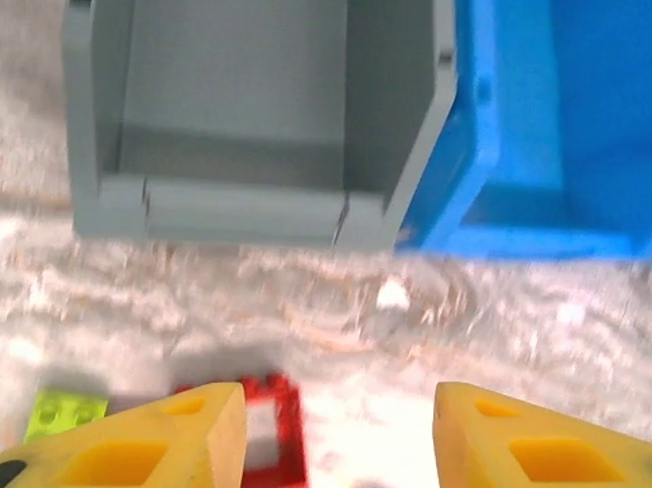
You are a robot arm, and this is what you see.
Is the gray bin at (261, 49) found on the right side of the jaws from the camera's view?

No

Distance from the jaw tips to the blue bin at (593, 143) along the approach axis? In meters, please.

0.267

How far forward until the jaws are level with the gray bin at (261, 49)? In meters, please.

0.261

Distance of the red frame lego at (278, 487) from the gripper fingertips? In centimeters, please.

19.9

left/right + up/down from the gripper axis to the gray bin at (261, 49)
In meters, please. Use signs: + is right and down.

(-0.047, -0.023)

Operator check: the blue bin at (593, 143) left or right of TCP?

right

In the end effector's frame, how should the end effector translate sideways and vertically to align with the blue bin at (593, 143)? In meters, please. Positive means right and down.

(0.168, 0.037)

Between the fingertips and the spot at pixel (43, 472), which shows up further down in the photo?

The spot at pixel (43, 472)

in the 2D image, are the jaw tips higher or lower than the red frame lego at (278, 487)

Higher

